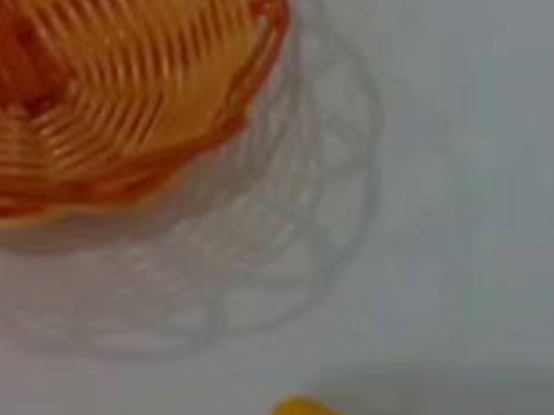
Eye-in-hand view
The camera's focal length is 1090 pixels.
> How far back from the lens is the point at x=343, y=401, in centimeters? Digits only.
22.9
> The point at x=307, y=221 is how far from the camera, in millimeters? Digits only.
250
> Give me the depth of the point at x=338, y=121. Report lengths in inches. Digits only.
10.4
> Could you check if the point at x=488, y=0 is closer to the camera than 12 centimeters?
No.
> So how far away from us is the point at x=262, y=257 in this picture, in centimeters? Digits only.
24.5
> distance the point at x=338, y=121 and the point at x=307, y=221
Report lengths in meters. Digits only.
0.029
